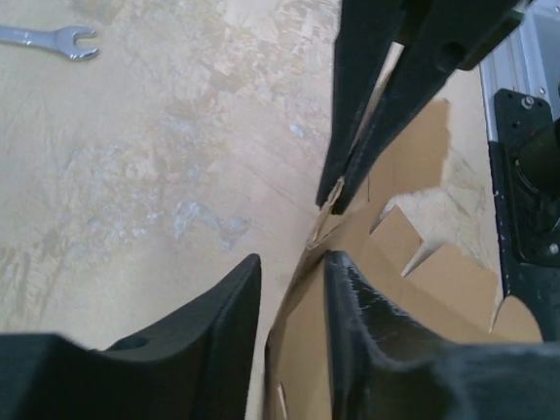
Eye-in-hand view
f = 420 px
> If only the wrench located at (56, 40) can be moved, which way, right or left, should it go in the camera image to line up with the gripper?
right
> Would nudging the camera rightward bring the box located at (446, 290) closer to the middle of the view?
yes
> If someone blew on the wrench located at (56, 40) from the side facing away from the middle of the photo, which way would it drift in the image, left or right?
right
